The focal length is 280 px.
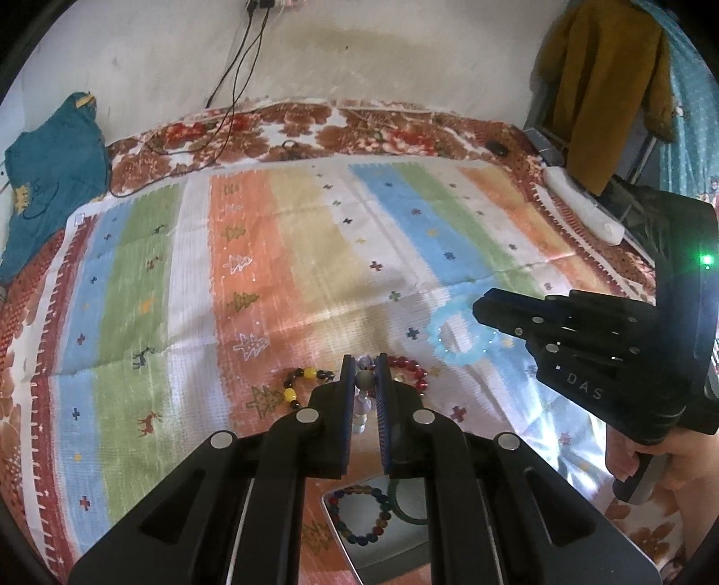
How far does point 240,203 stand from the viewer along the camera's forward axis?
44.7 centimetres

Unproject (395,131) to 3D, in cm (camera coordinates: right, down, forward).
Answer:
(9.7, -51.7, 75.0)

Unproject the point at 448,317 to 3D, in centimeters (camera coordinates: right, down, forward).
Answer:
(11.5, 2.9, 36.6)

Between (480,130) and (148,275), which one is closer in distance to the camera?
(148,275)

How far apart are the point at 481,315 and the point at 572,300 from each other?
67 mm

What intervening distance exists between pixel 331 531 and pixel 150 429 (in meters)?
0.21

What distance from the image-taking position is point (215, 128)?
0.61 metres

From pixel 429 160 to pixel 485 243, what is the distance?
1.191 feet

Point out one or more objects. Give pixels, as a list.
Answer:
- slick blue bracelet (459, 344)

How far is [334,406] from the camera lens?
85 mm

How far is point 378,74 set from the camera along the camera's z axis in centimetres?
71.2

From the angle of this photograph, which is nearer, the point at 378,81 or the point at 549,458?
the point at 549,458

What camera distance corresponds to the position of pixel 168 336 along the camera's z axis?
272mm

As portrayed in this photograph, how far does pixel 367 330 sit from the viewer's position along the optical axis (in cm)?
33.5

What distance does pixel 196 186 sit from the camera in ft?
1.51

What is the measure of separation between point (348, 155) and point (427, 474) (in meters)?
0.72

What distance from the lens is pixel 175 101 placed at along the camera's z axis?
0.54 meters

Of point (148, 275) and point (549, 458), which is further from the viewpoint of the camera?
point (148, 275)
